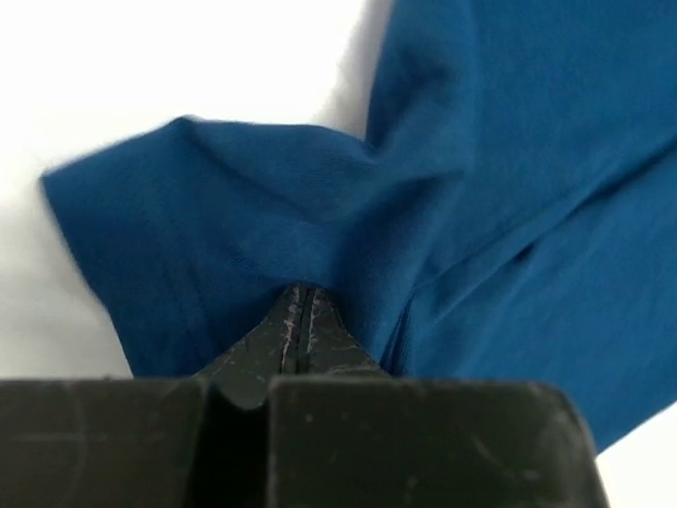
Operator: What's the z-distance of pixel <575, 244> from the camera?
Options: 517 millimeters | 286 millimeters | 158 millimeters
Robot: 158 millimeters
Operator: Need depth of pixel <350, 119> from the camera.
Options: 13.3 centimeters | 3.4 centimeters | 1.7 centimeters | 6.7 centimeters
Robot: 13.3 centimeters
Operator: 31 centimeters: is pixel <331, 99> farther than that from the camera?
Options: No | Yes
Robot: No
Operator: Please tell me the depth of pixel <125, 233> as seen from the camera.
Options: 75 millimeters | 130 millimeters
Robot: 130 millimeters
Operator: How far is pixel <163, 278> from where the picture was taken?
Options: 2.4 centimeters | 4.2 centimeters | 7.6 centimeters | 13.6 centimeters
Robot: 13.6 centimeters
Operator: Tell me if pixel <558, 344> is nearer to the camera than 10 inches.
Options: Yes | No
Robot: Yes
